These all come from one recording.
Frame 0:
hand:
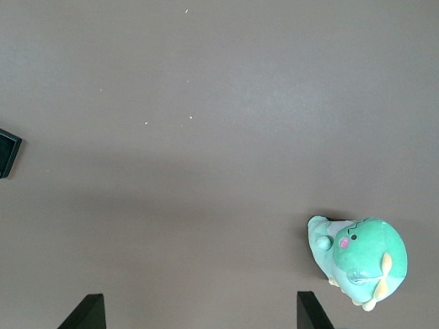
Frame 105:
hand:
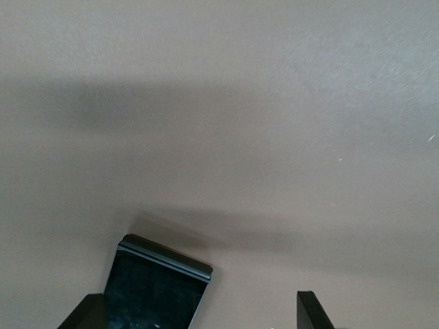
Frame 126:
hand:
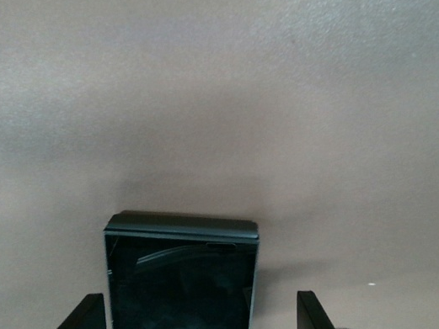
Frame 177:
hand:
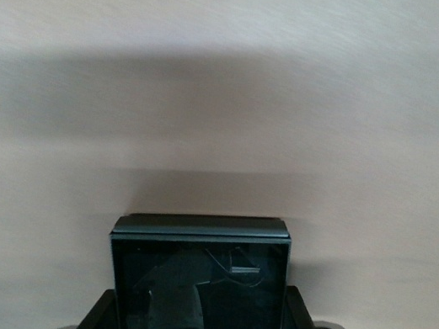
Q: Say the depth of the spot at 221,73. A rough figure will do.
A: Roughly 13 cm
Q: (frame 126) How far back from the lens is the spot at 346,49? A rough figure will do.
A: Roughly 14 cm
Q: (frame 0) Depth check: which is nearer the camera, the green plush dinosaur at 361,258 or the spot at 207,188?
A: The green plush dinosaur at 361,258
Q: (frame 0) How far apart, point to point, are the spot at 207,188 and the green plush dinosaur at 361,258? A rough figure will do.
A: Roughly 29 cm
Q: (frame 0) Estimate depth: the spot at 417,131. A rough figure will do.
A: Roughly 59 cm
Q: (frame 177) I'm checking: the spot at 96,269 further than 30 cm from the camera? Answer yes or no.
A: No
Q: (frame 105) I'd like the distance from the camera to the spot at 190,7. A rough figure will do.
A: Roughly 21 cm
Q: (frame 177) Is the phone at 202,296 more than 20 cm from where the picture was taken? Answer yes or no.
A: No
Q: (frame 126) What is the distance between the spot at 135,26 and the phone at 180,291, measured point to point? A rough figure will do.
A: Roughly 12 cm
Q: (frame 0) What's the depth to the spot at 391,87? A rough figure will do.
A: Roughly 58 cm
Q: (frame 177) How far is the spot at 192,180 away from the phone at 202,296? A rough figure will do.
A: Roughly 5 cm
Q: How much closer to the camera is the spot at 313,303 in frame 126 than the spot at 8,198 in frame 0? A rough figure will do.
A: 49 cm
